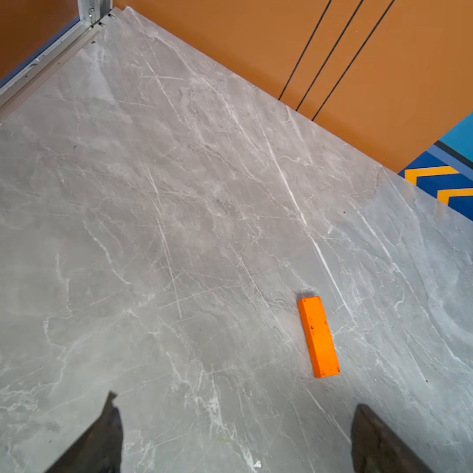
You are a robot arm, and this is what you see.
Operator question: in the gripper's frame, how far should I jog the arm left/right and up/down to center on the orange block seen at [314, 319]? 92 mm to the right and 141 mm down.
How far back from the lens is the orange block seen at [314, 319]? 363 mm.
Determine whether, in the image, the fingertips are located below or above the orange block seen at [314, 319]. Below.
